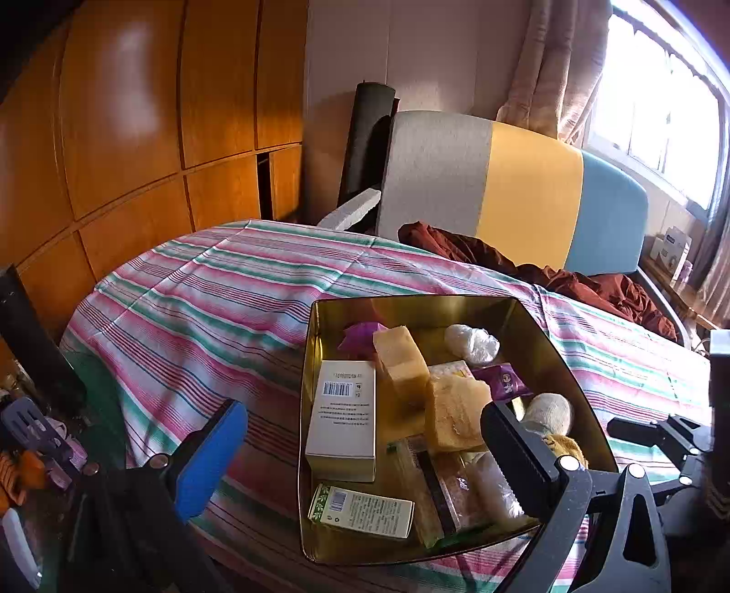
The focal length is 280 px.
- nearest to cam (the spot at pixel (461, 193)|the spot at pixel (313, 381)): The spot at pixel (313, 381)
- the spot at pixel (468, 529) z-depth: 6.0 inches
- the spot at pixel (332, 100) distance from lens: 40.4 inches
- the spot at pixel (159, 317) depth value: 14.1 inches
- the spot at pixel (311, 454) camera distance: 6.9 inches
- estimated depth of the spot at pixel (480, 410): 7.9 inches
